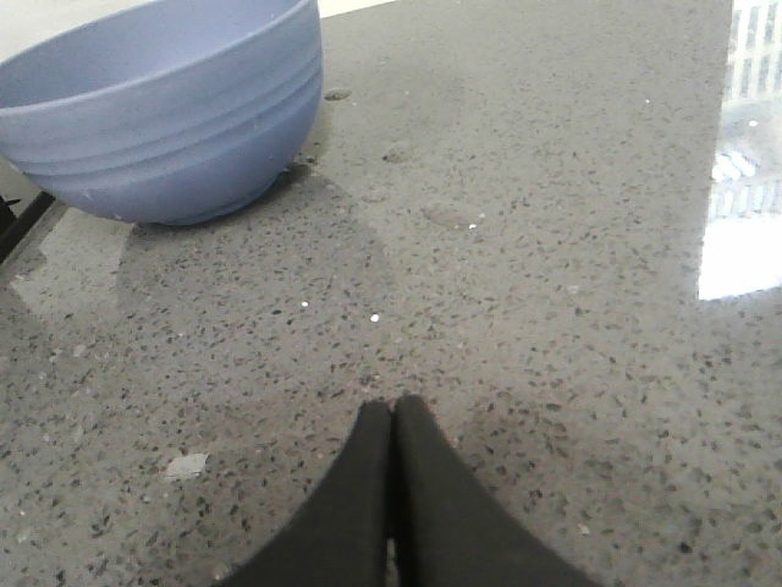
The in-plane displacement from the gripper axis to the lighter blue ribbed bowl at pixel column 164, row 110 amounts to 0.08 m to the left and 0.05 m up.
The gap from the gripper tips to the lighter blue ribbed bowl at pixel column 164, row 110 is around 0.14 m.
